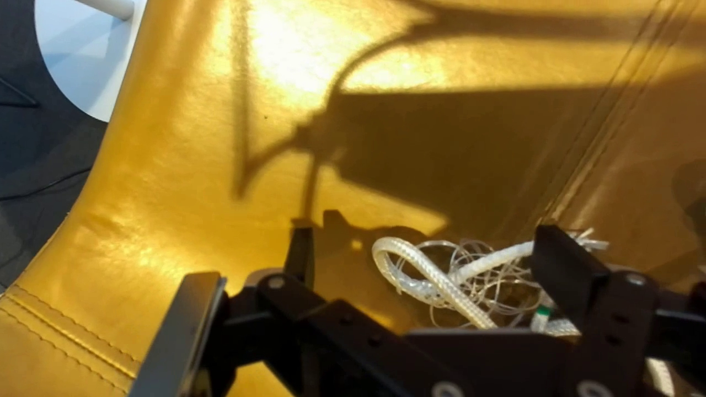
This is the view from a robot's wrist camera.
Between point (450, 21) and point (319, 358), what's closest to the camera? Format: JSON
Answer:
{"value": "point (319, 358)"}
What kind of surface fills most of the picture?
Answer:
Shiny yellow-tan leather-like upholstery
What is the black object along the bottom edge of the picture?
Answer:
It is the gripper, with black jaws and metal screws.
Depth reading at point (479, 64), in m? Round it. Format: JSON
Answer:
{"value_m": 0.17}
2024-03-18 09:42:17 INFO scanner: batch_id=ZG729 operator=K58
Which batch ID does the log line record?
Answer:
The batch ID recorded is ZG729.
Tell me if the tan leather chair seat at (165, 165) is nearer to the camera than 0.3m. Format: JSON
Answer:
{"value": true}
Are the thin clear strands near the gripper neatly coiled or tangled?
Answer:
Tangled
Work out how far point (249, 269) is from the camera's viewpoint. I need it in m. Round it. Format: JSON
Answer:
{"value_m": 0.20}
